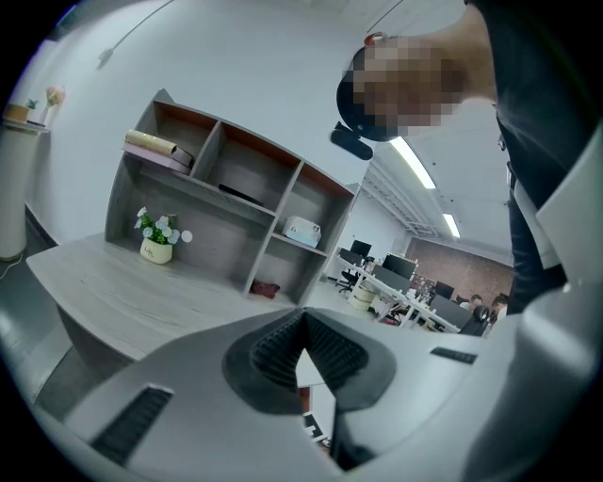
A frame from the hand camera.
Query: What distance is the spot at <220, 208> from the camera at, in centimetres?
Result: around 49.4 centimetres
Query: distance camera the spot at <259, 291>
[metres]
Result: around 0.544 metres
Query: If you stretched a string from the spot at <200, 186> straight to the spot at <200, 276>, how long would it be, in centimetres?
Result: around 32.8 centimetres
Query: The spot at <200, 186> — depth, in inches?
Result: around 15.2 inches
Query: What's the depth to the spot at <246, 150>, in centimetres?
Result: around 47.3 centimetres
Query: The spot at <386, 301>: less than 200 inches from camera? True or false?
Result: true
